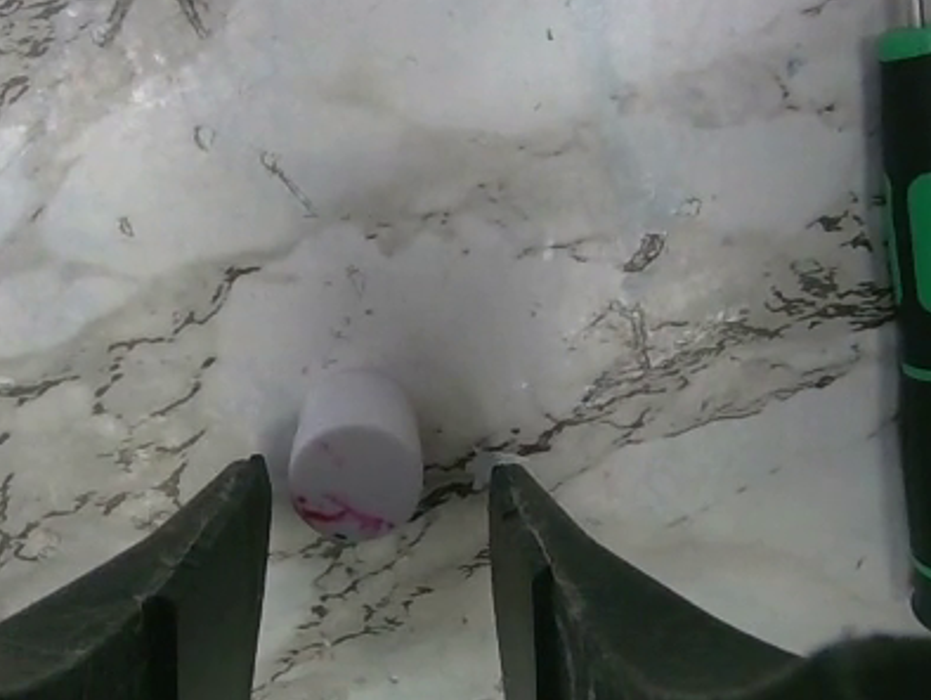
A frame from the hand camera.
The real-world length of the small white cap at <355, 455> comes to approximately 1.0 inches.
The camera sees the small white cap at <355, 455> at a depth of 5.3 inches.
